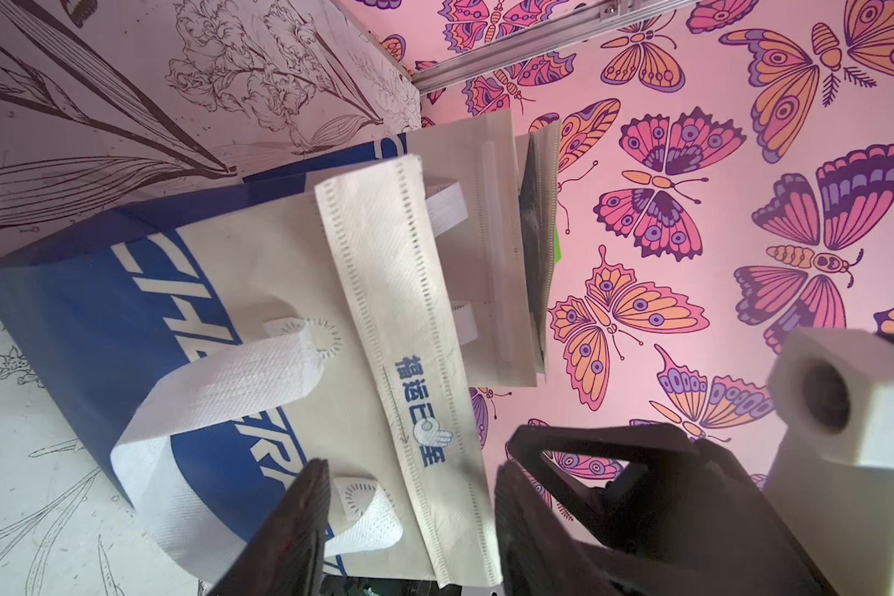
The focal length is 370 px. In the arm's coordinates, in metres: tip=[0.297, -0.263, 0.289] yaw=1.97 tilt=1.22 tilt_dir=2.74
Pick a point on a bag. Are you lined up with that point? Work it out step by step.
Bag: pixel (235, 330)
Spot straight below the gripper: (4, 420)
Gap right in the image ≈ 0.009 m
Gap up in the image ≈ 0.042 m
Image right, in the arm's axes = (cos(yaw), sin(yaw)) = (cos(1.97), sin(1.97)) = (-0.389, 0.921)
Image up, in the arm's axes = (-sin(yaw), cos(yaw)) = (-0.921, -0.389)
Move = gap right × image right + gap up × image up = 0.009 × (-0.389, 0.921) + 0.042 × (-0.921, -0.389) = (-0.042, -0.008) m
New position = tip + move = (0.297, -0.263) + (-0.042, -0.008) = (0.255, -0.271) m
Length of the move = √((-0.042)² + (-0.008)²) = 0.043 m
Lined up (within 0.02 m)? 0.043 ≥ 0.02, so no
